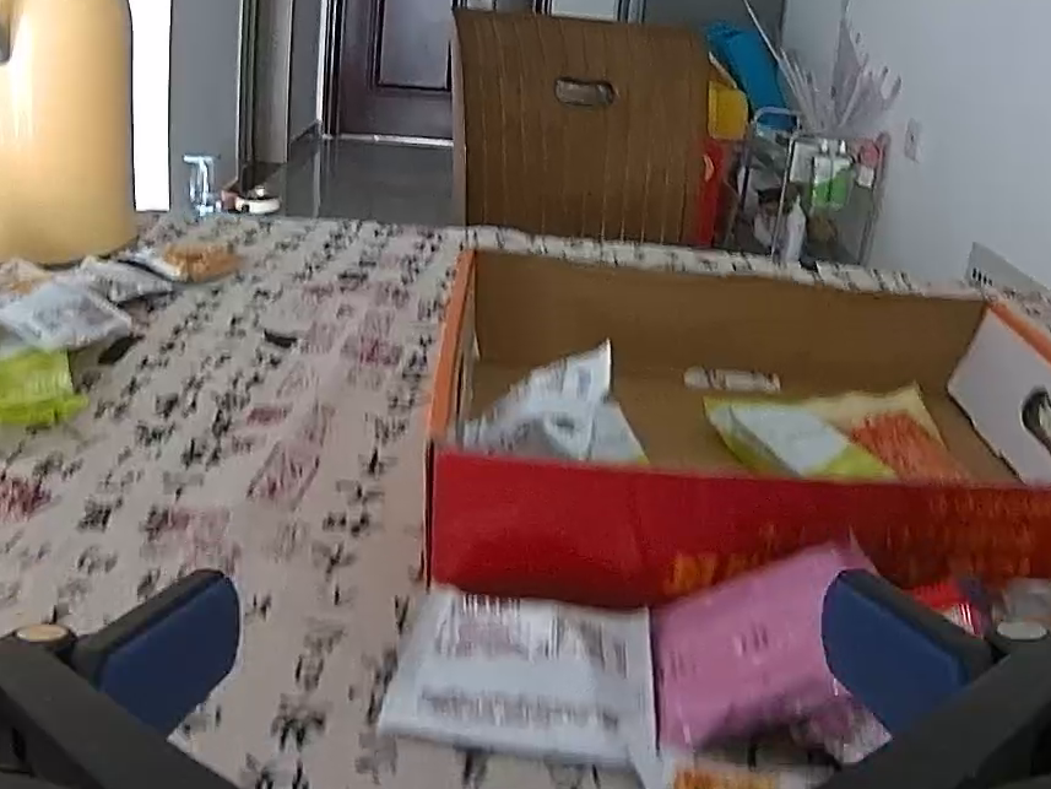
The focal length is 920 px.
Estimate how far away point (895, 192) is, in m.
2.04
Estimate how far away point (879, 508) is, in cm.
30.7
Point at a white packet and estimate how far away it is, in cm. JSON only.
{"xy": [536, 679], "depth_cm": 27.6}
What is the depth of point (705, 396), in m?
0.51
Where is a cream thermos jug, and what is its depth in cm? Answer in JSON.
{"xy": [45, 58], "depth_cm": 55.4}
